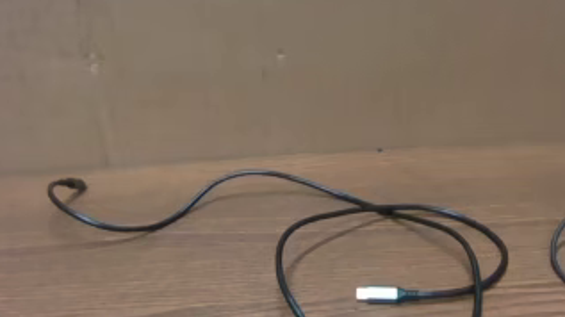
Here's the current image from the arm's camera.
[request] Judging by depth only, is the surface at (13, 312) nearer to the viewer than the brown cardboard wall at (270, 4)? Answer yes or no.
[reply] Yes
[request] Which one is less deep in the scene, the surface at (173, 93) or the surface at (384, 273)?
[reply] The surface at (384, 273)
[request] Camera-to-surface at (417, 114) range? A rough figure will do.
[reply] Approx. 63 cm
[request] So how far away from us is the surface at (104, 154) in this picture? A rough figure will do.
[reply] Approx. 64 cm
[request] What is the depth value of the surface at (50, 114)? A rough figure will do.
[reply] Approx. 62 cm
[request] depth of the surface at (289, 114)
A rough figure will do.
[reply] Approx. 63 cm
